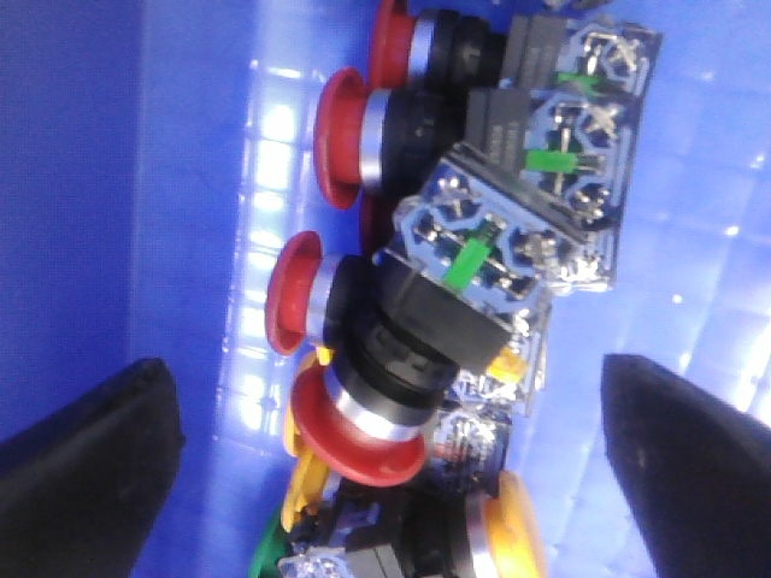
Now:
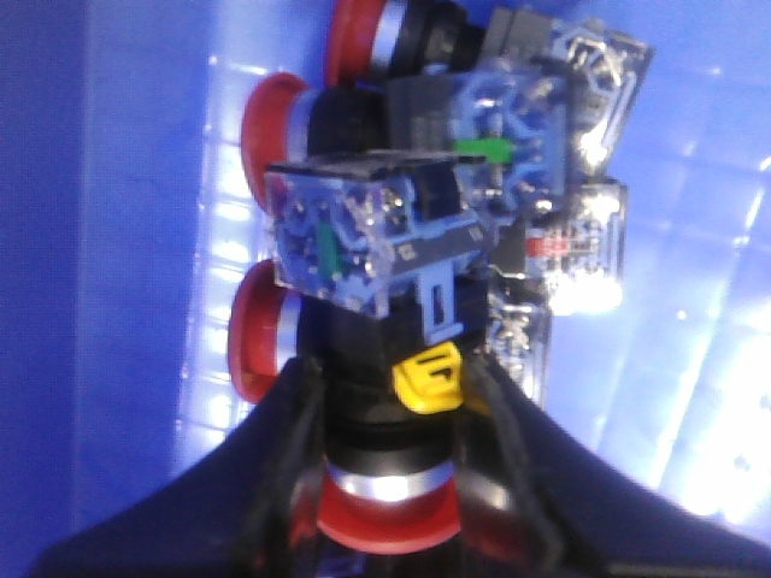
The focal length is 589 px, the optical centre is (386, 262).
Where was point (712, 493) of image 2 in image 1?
hidden
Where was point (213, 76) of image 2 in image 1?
[254, 78]
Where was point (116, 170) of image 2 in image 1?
[166, 163]
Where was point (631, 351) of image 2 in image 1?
[631, 331]
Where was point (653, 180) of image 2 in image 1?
[652, 175]
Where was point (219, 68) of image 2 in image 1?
[259, 71]
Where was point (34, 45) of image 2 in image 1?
[97, 52]
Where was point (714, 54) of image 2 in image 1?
[709, 60]
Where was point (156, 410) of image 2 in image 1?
[199, 380]
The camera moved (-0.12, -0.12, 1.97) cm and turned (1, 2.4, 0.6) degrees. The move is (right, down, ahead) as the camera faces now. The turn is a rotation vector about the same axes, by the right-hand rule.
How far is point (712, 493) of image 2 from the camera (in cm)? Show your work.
Match in image 1: hidden, so can't triangulate
Depth ≈ 18.6 cm
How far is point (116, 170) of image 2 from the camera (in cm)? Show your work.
Match in image 1: (166, 163)
Lens distortion: small
Corrected for the turn = (166, 163) rotated by (-1, -2.4, -0.6) degrees = (137, 174)
Disparity in x = 137 - 116 = 21 px
Pixels from centre = 137 - 386 = -249 px
Depth = (focal length * move right - pixels from centre * move ahead) / disparity = (589 * (-0.12) - (-249) * 1.97) / 21 = (-70.68 - (-490.53)) / 21 = 419.85 / 21 = 20.0 cm
